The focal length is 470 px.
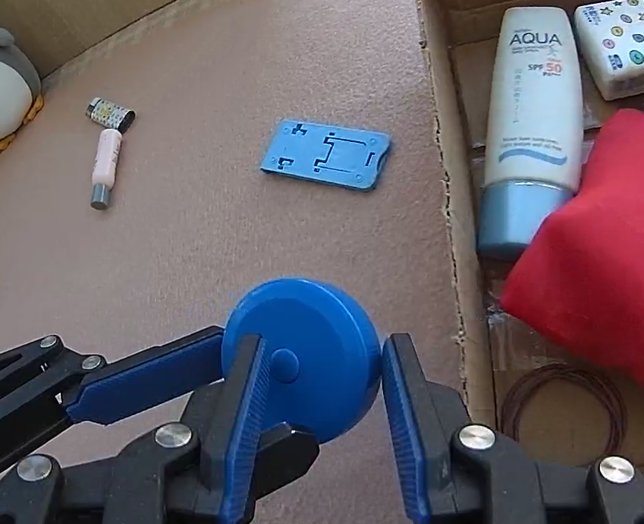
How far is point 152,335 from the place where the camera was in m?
0.28

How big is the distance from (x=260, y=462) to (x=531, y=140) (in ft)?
0.55

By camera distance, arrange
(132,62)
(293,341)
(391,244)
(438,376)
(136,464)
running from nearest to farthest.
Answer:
(136,464)
(293,341)
(438,376)
(391,244)
(132,62)

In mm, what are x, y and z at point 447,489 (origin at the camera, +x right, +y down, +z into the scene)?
(21, 38, 69)

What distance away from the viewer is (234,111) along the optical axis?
0.32 m

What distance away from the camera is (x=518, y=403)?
179 millimetres

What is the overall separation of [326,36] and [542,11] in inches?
6.33

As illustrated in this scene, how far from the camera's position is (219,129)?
322 millimetres

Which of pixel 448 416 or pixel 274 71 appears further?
pixel 274 71

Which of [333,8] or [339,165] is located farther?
[333,8]

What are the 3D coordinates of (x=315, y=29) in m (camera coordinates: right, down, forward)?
(-0.005, -0.173, 0.319)

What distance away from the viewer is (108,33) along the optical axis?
1.564ft

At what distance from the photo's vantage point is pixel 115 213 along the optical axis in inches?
13.49

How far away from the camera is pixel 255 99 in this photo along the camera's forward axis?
0.32m

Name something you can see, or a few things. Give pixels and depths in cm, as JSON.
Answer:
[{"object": "blue disc", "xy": [301, 352], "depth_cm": 11.1}, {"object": "worktop", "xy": [168, 232], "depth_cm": 30.8}]

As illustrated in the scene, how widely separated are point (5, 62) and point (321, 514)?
0.57m

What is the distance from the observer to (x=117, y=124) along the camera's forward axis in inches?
14.58

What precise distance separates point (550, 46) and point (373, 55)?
4.96 inches
